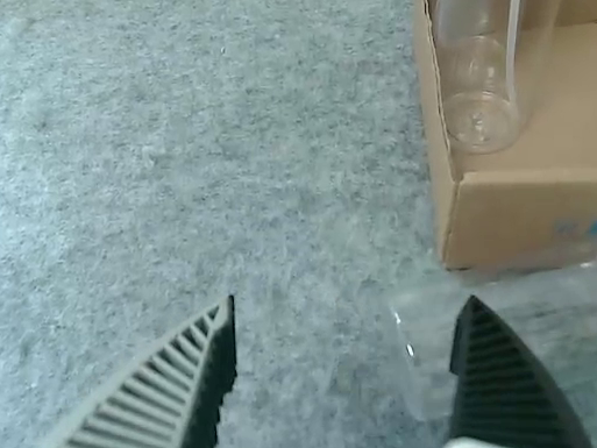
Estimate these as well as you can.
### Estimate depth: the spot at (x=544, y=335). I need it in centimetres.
17.5cm

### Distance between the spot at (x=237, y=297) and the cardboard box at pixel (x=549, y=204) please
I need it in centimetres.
11.4cm

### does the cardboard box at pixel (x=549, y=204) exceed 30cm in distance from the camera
No

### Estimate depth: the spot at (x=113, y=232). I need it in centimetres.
23.0cm

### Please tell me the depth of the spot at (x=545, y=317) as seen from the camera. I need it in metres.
0.177m

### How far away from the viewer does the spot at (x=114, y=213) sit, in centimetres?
23.5cm

